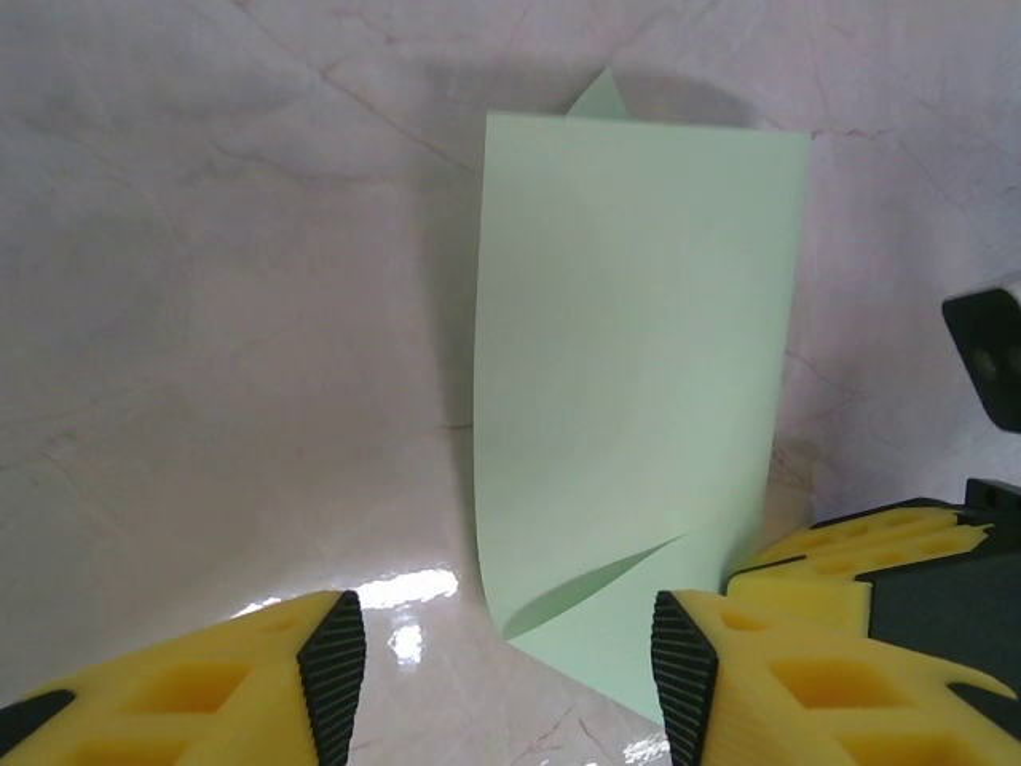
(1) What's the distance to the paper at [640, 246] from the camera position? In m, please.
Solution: ~0.137 meters
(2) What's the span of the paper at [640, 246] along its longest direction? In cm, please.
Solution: ~13.0 centimeters
